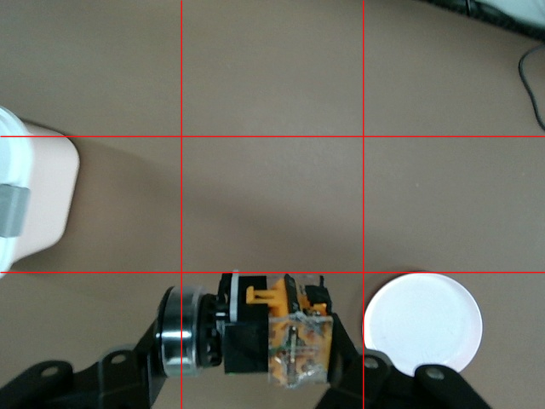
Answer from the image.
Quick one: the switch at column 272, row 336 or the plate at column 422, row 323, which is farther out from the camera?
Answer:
The plate.
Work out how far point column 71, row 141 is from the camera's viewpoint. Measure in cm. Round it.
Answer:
Around 54 centimetres.
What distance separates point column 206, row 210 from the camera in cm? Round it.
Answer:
Around 54 centimetres.
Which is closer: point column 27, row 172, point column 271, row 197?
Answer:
Point column 27, row 172.
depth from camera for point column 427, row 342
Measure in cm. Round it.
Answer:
Around 53 centimetres.
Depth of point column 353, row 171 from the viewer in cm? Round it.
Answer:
Around 52 centimetres.
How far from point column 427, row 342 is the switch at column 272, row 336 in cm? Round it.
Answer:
Around 52 centimetres.
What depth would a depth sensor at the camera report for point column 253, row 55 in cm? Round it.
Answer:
Around 51 centimetres.
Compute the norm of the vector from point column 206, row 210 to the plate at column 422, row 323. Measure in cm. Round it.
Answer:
Around 40 centimetres.
